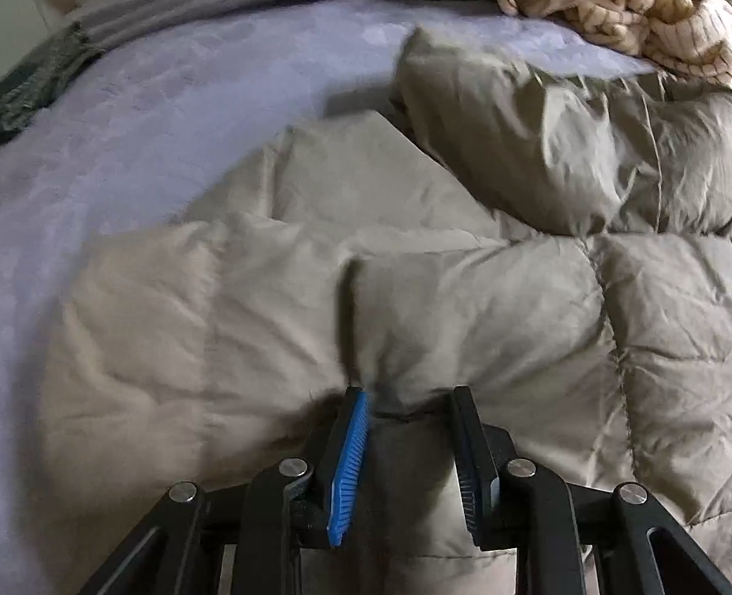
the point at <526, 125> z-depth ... 13.5 centimetres
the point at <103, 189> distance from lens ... 20.9 centimetres
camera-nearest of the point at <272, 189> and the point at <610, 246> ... The point at <610, 246>
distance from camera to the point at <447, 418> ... 10.6 centimetres
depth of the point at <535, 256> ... 12.2 centimetres
